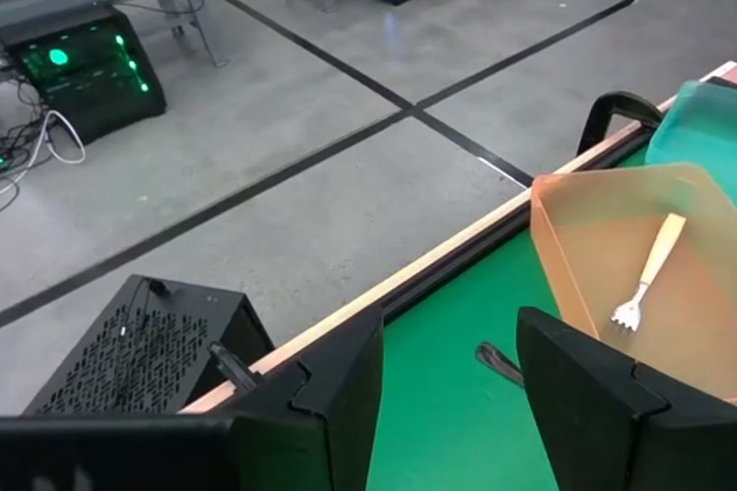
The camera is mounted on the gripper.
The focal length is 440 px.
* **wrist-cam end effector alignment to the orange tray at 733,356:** right 279 mm, down 169 mm
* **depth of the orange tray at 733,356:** 392 mm
